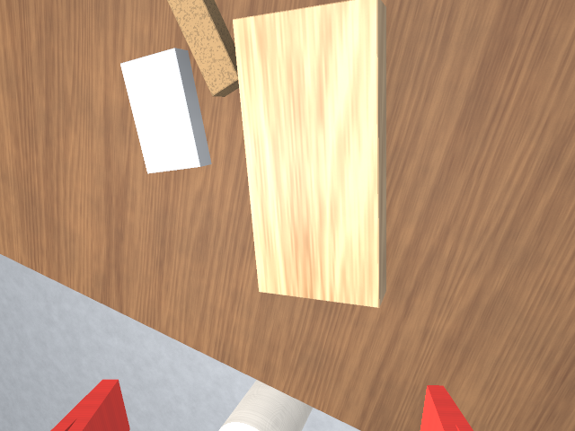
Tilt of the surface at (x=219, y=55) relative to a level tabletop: 0°
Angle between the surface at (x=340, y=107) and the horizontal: 0°
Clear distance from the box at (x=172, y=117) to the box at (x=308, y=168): 6.0 cm
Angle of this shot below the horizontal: 61°
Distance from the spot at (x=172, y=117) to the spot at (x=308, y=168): 15.3 cm
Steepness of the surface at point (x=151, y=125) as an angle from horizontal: 0°
